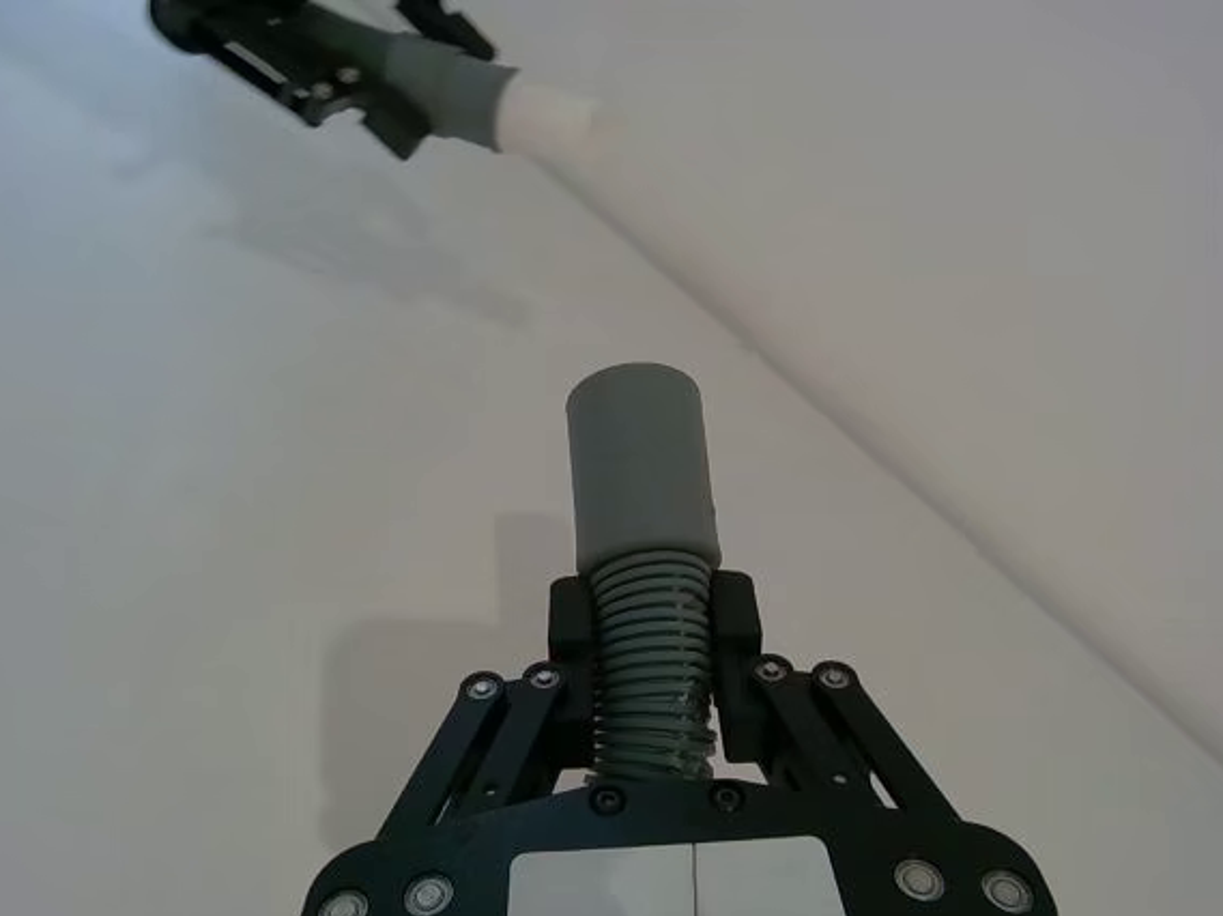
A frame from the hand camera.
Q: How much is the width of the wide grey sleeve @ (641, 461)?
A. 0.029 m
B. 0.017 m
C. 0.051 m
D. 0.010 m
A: A
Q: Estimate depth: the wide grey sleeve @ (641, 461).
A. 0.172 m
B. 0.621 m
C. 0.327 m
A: A
